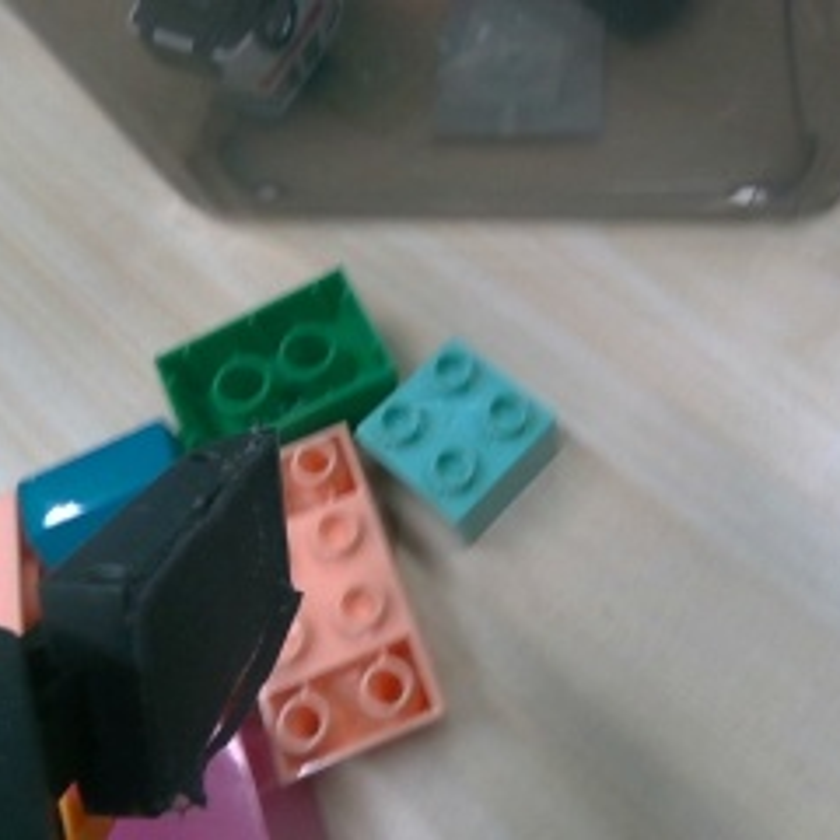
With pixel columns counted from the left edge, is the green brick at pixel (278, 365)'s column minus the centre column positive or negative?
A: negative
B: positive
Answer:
A
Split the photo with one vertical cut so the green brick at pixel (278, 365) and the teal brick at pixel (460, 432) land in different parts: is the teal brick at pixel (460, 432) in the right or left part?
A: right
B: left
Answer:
A
